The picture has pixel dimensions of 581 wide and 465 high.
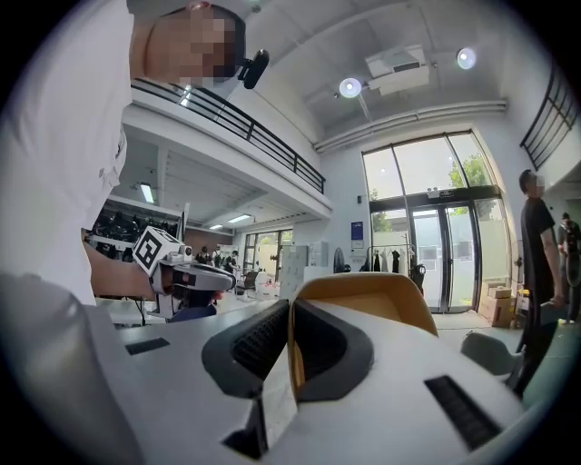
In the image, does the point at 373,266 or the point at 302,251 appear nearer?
the point at 373,266

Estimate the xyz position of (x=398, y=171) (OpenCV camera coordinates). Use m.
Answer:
(2.683, -1.518, 2.800)

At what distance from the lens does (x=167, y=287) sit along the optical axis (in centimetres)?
19.8

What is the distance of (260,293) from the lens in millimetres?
4241

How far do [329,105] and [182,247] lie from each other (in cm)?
487.9

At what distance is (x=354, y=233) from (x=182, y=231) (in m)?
3.288

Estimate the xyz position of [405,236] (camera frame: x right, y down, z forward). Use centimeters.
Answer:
(253.3, 11.5, 255.8)

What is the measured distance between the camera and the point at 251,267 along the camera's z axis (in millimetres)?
5576

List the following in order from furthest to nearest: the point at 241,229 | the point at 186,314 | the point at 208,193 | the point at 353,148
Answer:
the point at 241,229 → the point at 353,148 → the point at 208,193 → the point at 186,314

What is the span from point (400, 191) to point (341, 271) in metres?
2.461

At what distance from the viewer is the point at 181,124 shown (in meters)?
1.118

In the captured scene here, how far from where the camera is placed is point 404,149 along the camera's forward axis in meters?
2.729

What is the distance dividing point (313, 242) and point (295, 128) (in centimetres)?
315.0

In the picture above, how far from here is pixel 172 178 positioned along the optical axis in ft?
7.304

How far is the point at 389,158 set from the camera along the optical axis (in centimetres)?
298.7

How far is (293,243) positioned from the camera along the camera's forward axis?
4.296 meters

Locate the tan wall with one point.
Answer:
[363,301]

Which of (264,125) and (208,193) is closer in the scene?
(264,125)
